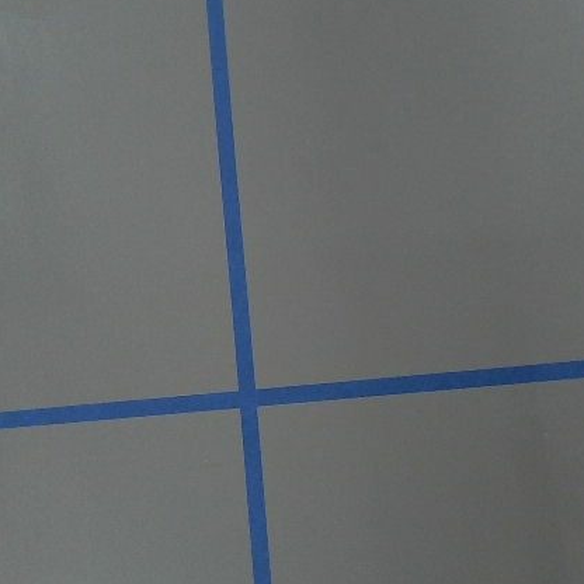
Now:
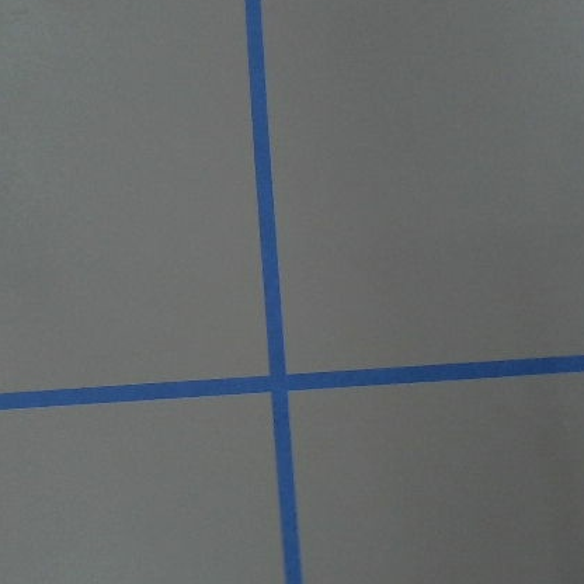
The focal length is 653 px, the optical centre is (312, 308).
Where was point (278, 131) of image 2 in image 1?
[242, 136]
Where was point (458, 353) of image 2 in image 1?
[432, 362]
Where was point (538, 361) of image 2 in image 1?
[516, 370]
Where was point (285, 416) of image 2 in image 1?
[255, 431]
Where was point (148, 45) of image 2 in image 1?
[106, 51]
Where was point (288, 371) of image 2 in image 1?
[257, 386]
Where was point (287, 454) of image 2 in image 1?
[258, 470]
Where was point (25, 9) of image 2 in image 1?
out of view
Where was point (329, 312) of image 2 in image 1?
[298, 323]
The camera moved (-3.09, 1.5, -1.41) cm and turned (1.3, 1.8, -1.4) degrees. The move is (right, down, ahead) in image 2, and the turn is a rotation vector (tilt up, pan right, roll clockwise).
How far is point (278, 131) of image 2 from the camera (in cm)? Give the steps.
In image 1: (242, 136)
Lens distortion: small
With the camera's turn undone = (242, 136) rotated by (-1.3, -1.8, 1.4) degrees = (226, 149)
Disparity in x = 226 - 278 = -52 px
Pixels from centre = 226 - 312 = -86 px
Depth = (focal length * move right - pixels from centre * move ahead) / disparity = (653 * (-3.09) - (-86) * (-1.41)) / (-52) = (-2017.77 - 121.26) / (-52) = -2139.03 / (-52) = 41.1 cm
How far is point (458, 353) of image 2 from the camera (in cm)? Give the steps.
In image 1: (432, 362)
Lens distortion: small
With the camera's turn undone = (432, 362) rotated by (-1.3, -1.8, 1.4) degrees = (410, 379)
Disparity in x = 410 - 458 = -48 px
Pixels from centre = 410 - 312 = 98 px
Depth = (focal length * move right - pixels from centre * move ahead) / disparity = (653 * (-3.09) - 98 * (-1.41)) / (-48) = (-2017.77 - (-138.18)) / (-48) = -1879.59 / (-48) = 39.2 cm
